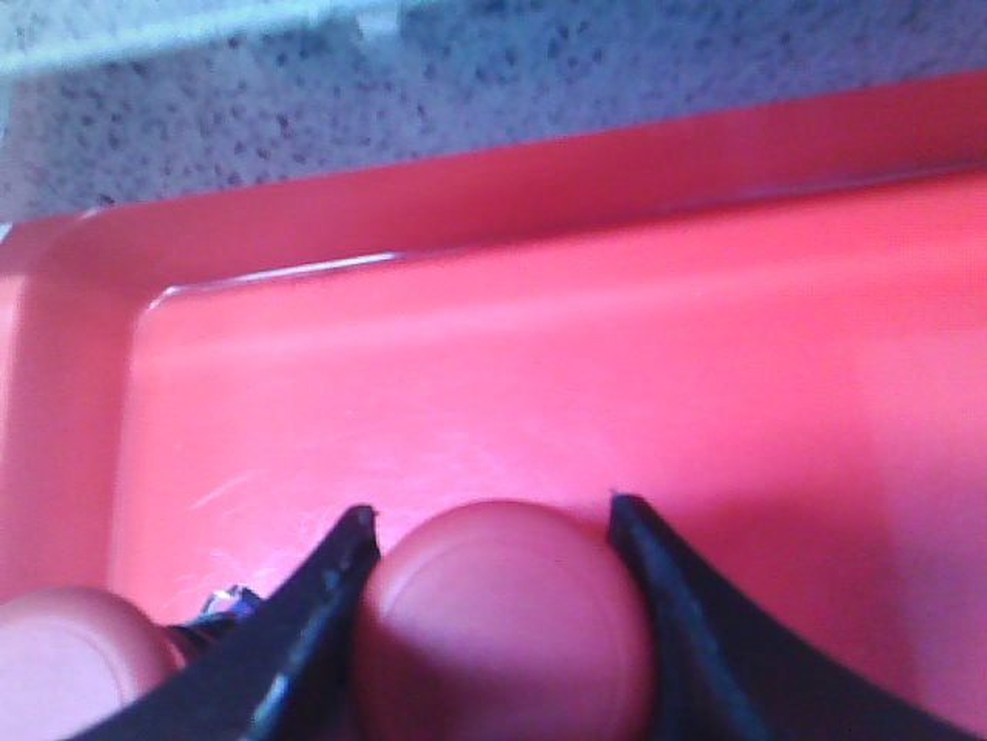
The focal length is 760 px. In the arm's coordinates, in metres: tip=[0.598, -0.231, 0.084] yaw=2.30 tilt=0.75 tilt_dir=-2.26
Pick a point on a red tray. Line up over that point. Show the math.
Red tray: pixel (765, 363)
Where the gripper would land: (508, 561)
Offset right in the picture ≈ 0.053 m
Offset up in the picture ≈ 0.047 m
Picture right, in the arm's axes = (cos(yaw), sin(yaw)) = (cos(2.30), sin(2.30)) = (-0.666, 0.746)
Picture up, in the arm's axes = (-sin(yaw), cos(yaw)) = (-0.746, -0.666)
Move = offset right × picture right + offset up × picture up = 0.053 × (-0.666, 0.746) + 0.047 × (-0.746, -0.666) = (-0.070, 0.008) m
Target = tip + move = (0.598, -0.231) + (-0.070, 0.008) = (0.528, -0.223) m
Distance to move = √((-0.070)² + 0.008²) = 0.070 m
Lined up to begin with (within 0.02 m)? 0.070 ≥ 0.02, so no
